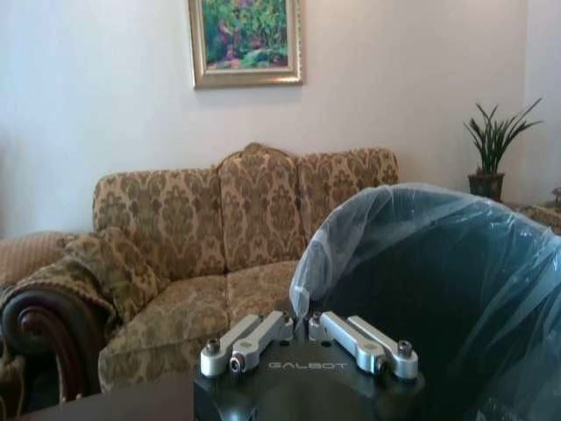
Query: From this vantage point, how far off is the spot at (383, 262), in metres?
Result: It's about 0.275 metres away.
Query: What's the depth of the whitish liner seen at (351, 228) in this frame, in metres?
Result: 0.265 metres or so.
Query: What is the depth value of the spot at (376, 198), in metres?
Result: The spot at (376, 198) sits about 0.272 metres away.
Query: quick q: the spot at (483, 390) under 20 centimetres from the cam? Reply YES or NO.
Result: NO.
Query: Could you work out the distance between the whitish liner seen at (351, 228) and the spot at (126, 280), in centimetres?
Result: roughly 135.3 centimetres
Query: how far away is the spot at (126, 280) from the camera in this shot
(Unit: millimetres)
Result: Approximately 1335 millimetres.
